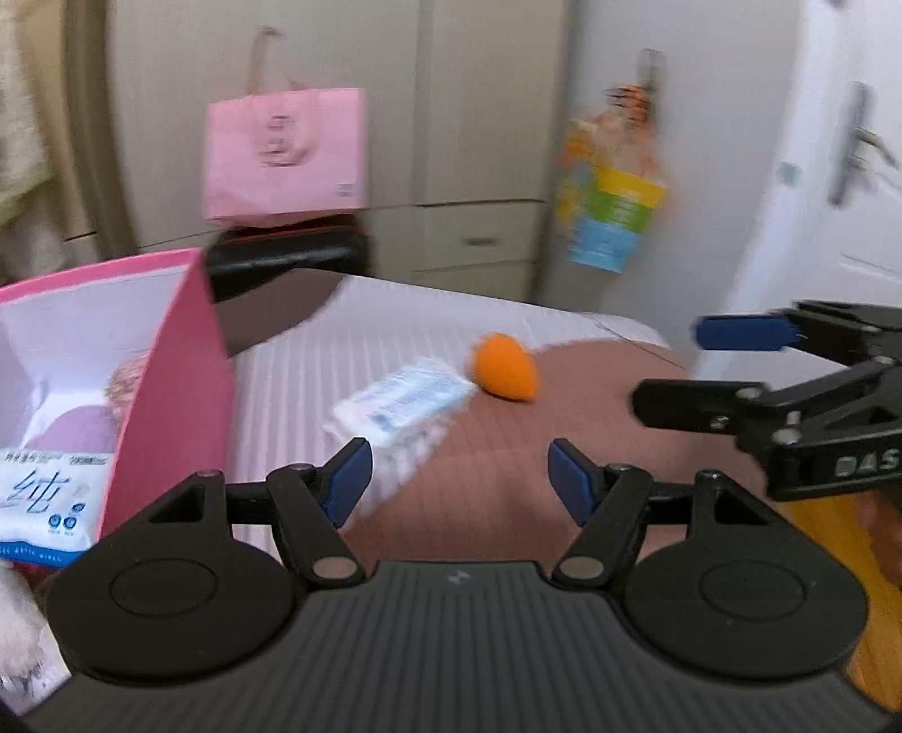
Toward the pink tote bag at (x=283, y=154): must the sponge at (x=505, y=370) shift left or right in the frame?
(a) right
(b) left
b
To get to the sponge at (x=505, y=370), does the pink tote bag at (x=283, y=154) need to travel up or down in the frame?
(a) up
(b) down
b
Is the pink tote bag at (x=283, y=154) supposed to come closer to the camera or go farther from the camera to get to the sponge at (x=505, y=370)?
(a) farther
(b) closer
b
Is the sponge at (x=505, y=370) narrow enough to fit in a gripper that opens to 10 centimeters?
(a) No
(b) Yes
b
